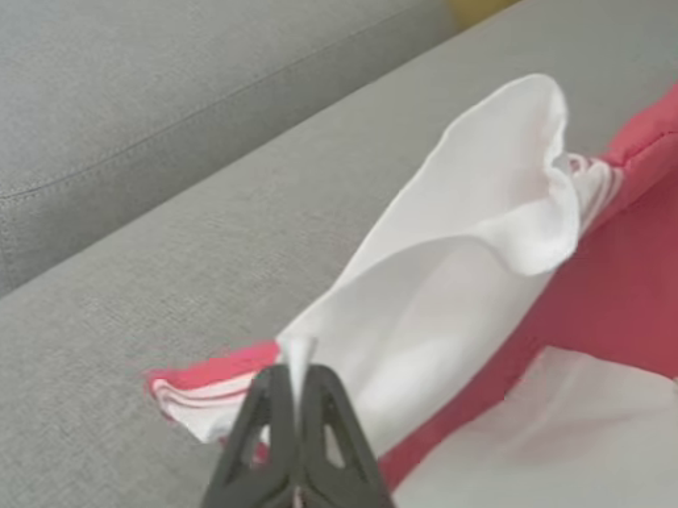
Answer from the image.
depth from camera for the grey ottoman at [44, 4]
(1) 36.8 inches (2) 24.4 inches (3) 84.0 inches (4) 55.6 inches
2

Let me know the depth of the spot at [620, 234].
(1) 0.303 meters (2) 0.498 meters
1

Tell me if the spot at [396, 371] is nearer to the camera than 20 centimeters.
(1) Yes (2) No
1

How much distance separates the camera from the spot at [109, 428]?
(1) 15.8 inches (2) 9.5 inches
2

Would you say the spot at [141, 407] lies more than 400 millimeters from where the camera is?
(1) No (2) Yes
1

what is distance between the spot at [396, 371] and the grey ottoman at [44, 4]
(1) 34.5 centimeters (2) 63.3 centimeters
2

